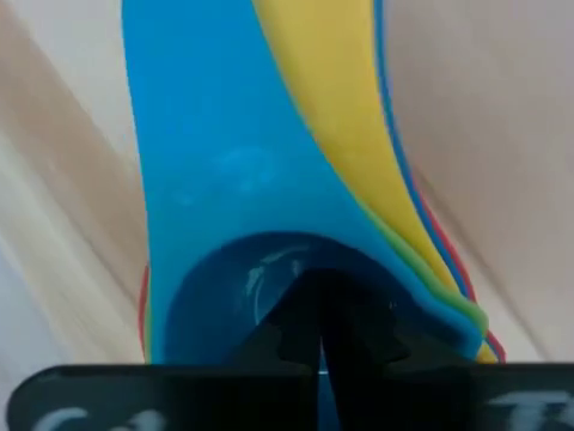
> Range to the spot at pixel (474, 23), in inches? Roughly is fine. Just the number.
5
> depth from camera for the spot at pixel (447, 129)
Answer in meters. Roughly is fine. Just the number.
0.13
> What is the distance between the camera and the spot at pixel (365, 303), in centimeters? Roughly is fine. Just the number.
8
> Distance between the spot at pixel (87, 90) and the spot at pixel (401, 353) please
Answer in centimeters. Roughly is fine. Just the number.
15
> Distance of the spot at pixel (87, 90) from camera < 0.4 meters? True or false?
true
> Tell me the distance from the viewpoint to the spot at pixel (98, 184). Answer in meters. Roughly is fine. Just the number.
0.16
